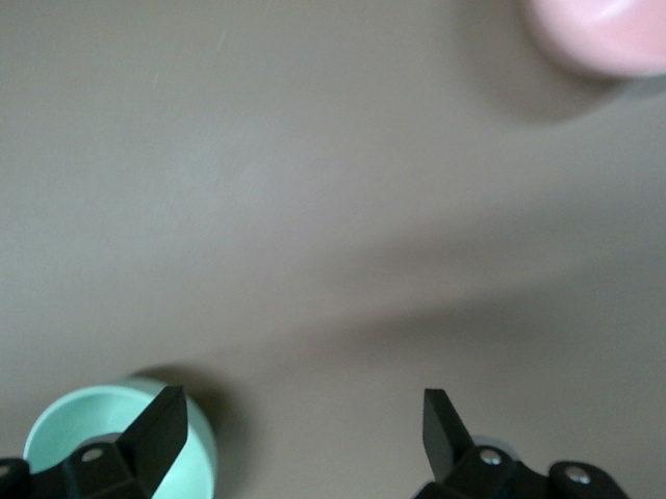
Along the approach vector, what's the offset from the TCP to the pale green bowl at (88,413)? 4.9 in forward.
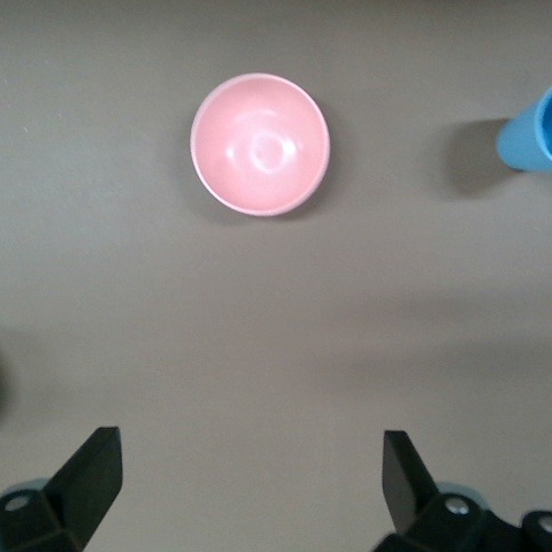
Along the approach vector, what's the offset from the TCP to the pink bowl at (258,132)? 13.3 in forward.
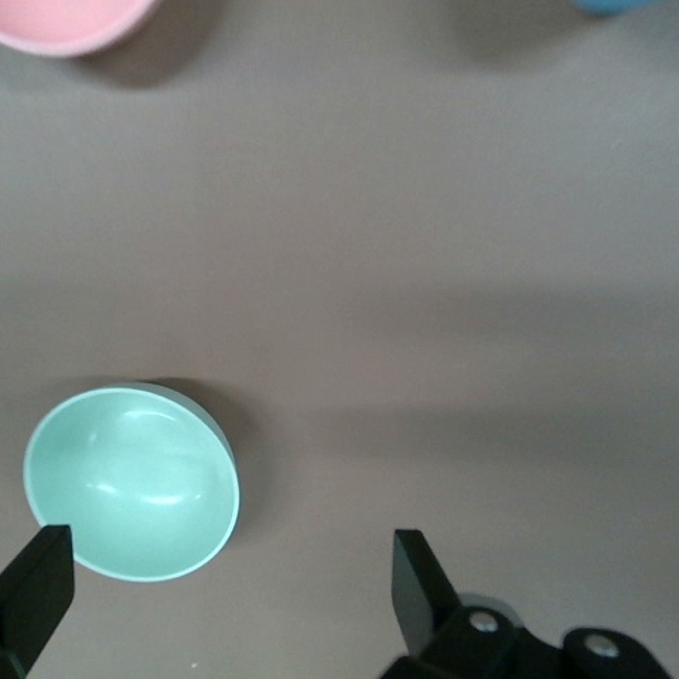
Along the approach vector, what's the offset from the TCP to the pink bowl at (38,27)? 6.1 in forward.
